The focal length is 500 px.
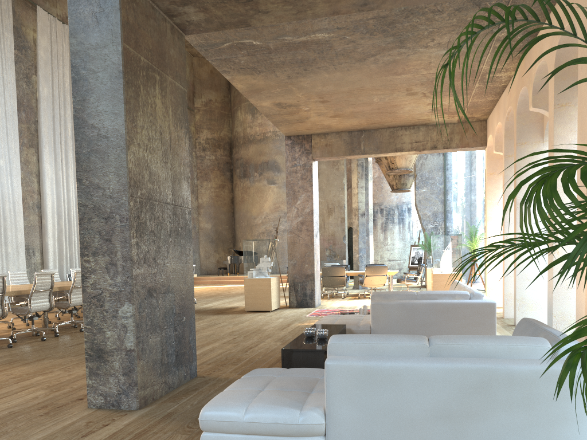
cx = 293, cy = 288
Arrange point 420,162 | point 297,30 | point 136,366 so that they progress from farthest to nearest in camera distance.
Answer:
point 420,162, point 297,30, point 136,366

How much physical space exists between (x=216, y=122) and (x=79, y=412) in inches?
974

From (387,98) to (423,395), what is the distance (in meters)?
7.42

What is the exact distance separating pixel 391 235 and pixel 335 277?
11478 mm

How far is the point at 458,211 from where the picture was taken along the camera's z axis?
4950 centimetres

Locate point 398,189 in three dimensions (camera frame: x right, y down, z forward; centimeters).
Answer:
(409, -386, 1968)

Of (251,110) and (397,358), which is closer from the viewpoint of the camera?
(397,358)

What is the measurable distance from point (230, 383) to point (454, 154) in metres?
44.1

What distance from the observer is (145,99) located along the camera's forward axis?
402 cm

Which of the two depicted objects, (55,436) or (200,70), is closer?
(55,436)

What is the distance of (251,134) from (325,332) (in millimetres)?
22212

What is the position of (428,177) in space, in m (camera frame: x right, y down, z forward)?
(4.50, -3.68, 16.80)

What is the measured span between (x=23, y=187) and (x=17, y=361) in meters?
10.2

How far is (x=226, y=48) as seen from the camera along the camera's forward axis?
6.50 meters

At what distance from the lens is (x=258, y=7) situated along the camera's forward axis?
167 inches

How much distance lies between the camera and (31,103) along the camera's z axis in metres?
14.7

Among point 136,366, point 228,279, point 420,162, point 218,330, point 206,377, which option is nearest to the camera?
point 136,366

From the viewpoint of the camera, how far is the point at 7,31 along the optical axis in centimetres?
1359

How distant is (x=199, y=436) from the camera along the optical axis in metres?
3.26

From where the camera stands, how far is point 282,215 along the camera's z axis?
25188mm

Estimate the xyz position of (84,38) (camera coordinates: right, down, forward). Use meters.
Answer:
(-1.56, -1.87, 3.76)

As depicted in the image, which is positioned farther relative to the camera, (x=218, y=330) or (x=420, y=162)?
(x=420, y=162)

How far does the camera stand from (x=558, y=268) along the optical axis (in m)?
5.75
